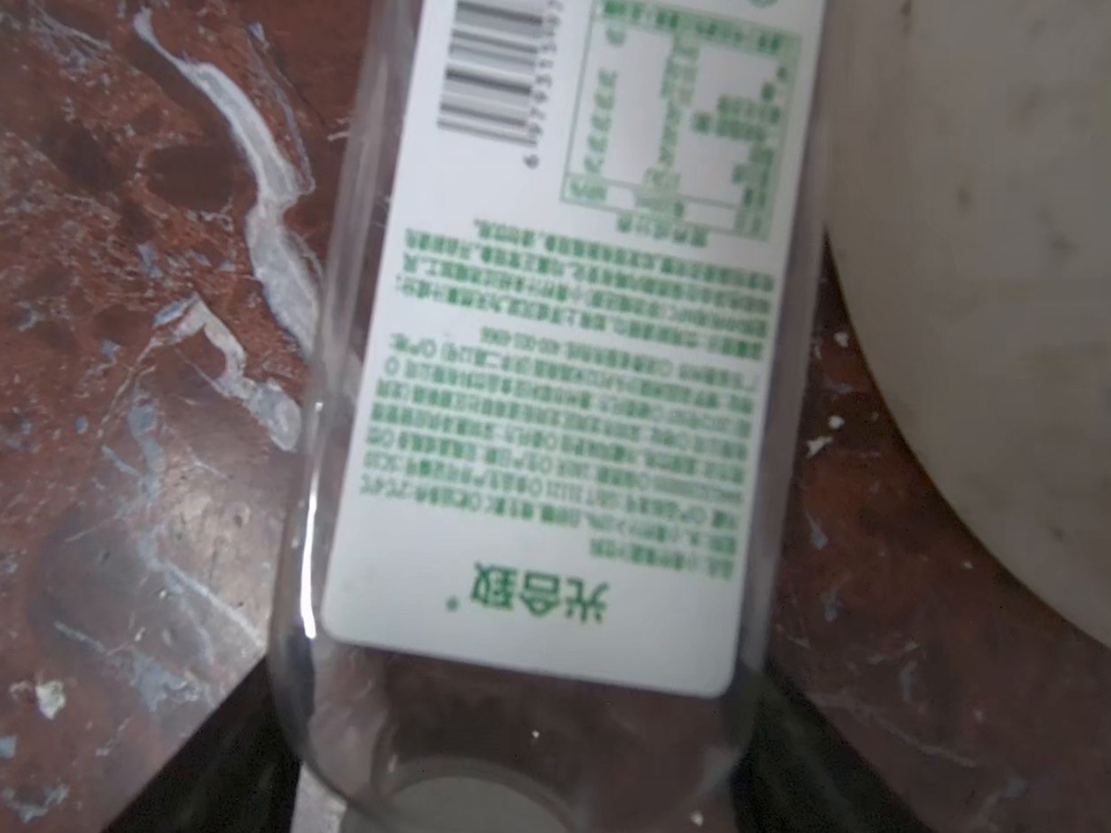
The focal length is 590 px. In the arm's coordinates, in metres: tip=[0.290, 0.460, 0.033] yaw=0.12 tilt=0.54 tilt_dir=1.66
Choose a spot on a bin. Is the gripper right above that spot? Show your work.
Bin: at (1109, 210)
Where the gripper would land: (498, 616)
Offset right in the picture ~ 0.064 m
Offset up in the picture ~ 0.060 m
Picture right, in the arm's axes = (cos(yaw), sin(yaw)) = (cos(0.12), sin(0.12)) = (0.993, 0.120)
Picture up, in the arm's axes = (-sin(yaw), cos(yaw)) = (-0.120, 0.993)
Move = offset right * picture right + offset up * picture up = 0.064 * (0.993, 0.120) + 0.060 * (-0.120, 0.993) = (0.056, 0.067) m
New position = tip + move = (0.290, 0.460) + (0.056, 0.067) = (0.346, 0.527) m
Distance to move = sqrt(0.056**2 + 0.067**2) = 0.087 m
Lined up (within 0.02 m)? 0.087 >= 0.02, so no
